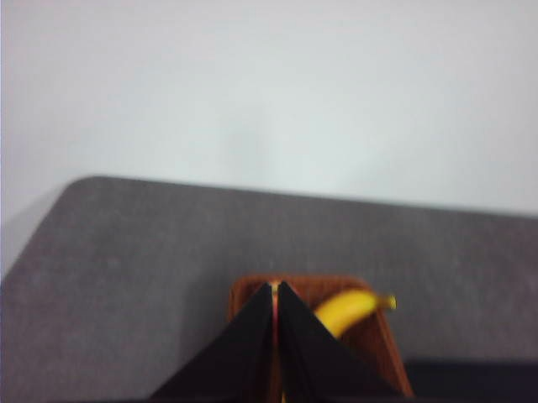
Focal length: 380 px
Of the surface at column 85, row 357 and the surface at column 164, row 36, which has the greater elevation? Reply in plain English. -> The one that's higher is the surface at column 164, row 36.
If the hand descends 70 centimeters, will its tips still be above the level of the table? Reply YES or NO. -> NO
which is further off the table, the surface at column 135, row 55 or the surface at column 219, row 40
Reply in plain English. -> The one that's higher is the surface at column 219, row 40.
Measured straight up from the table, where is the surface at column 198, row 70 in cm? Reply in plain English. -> Relative to the table, the height of the surface at column 198, row 70 is 23.4 centimeters.
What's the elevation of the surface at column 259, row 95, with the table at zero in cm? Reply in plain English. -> The surface at column 259, row 95 is 20.4 centimeters above the table.
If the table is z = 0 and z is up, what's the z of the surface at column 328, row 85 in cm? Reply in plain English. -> Relative to the table, the height of the surface at column 328, row 85 is 23.6 centimeters.
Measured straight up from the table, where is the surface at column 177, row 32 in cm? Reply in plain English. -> Measured up from the table, the surface at column 177, row 32 is at 28.8 centimeters.
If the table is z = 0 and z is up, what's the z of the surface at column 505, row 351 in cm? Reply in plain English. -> Relative to the table, the height of the surface at column 505, row 351 is 0.0 centimeters.
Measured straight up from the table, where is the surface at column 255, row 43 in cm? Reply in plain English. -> The surface at column 255, row 43 is 28.8 centimeters above the table.
